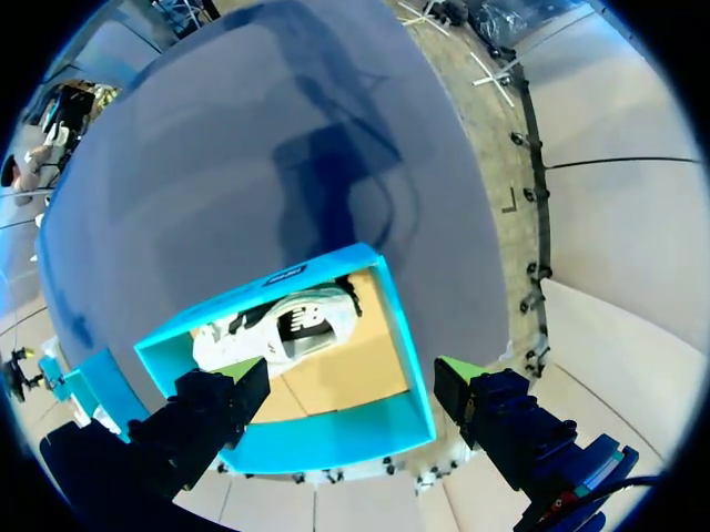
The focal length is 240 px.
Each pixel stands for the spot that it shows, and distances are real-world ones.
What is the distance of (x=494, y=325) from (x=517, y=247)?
3.592ft

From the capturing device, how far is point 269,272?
1.145 feet

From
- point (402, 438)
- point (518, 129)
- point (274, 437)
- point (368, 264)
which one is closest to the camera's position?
point (368, 264)

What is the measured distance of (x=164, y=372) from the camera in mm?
255

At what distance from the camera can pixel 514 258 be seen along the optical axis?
1.193m

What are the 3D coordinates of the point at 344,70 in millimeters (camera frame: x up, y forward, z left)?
(339, 287, 15)

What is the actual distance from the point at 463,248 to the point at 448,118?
23.1 cm

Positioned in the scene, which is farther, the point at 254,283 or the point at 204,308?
the point at 254,283

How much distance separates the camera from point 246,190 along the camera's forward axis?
12.63 inches

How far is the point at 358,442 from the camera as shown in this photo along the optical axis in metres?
0.316

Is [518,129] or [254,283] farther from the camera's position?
[518,129]

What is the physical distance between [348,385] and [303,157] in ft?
1.287

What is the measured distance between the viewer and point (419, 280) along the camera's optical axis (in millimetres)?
368

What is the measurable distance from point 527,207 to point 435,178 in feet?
4.166

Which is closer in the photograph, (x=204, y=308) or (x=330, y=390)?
(x=204, y=308)

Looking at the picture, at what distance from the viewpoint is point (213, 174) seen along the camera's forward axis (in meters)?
0.310

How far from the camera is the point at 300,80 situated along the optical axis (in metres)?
0.287

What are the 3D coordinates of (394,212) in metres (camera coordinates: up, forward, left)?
(0.089, 0.343, -0.062)

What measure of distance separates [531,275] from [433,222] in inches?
54.24

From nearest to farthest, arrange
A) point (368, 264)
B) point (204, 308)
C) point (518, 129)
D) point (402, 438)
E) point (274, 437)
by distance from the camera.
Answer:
point (368, 264)
point (204, 308)
point (402, 438)
point (274, 437)
point (518, 129)

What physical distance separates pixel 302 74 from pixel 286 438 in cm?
65.8

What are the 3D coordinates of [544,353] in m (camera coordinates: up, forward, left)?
(-0.650, 1.323, -1.518)

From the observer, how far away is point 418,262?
0.362 m
